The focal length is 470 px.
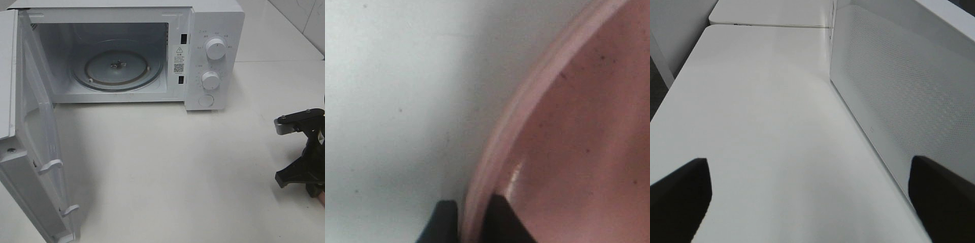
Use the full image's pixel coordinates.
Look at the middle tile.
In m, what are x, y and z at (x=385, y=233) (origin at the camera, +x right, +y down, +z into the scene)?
(-0.030, 0.033, 0.135)

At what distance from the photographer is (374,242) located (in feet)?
0.445

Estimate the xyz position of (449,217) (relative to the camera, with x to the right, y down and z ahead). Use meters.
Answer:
(-0.009, 0.024, 0.113)

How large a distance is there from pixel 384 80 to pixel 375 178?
28 mm

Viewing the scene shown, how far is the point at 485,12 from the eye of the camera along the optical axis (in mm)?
119

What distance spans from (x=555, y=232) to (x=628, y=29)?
0.062 m

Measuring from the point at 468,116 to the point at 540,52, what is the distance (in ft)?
0.084

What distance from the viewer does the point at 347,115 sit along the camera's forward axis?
122 mm

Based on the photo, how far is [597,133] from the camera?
0.134 meters

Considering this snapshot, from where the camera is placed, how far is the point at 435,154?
13.0cm

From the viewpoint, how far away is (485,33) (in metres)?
0.121

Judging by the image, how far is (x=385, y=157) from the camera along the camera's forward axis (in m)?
0.127

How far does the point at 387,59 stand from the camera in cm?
11.9
